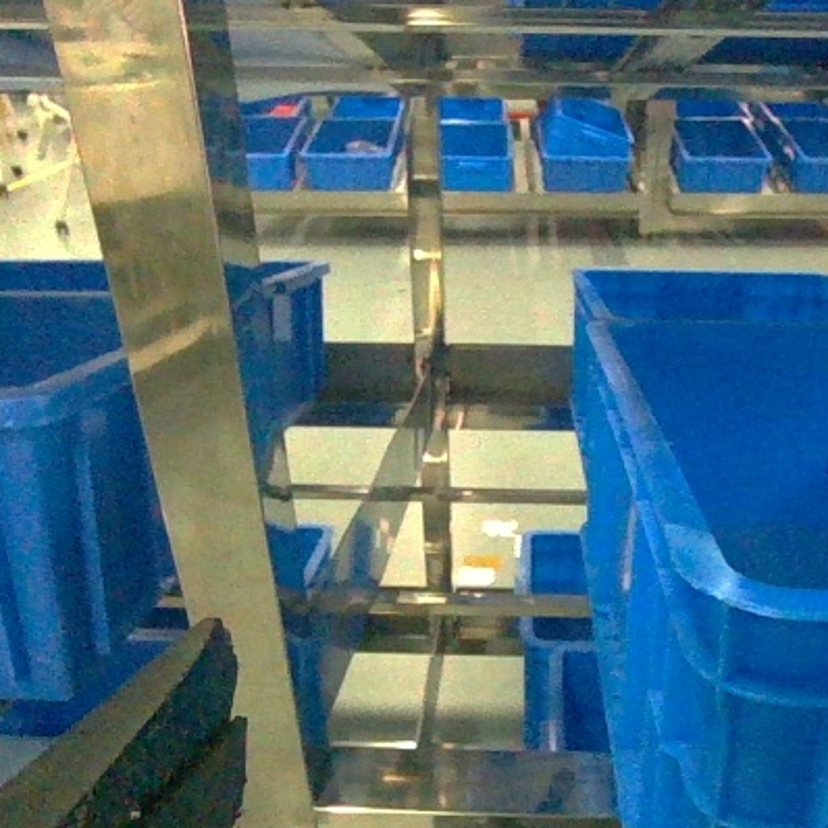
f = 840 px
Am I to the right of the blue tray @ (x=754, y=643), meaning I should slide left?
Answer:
no
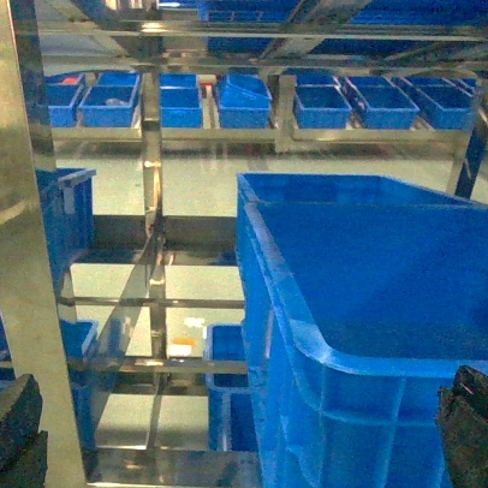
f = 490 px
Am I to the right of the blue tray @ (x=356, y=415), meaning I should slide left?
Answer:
no
